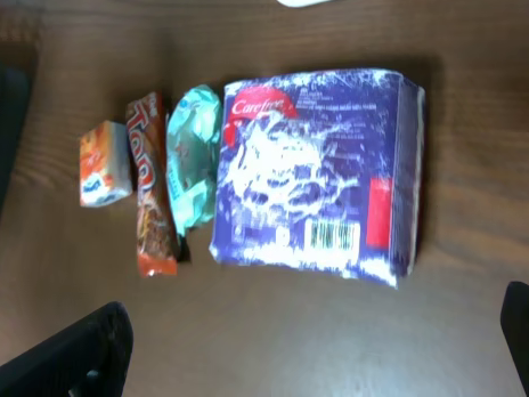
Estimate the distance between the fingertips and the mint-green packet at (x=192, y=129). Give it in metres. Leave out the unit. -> 0.230
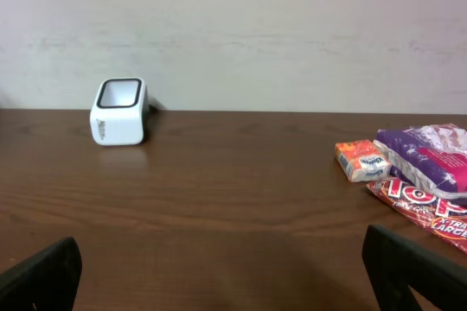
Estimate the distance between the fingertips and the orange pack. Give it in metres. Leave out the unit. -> 0.351
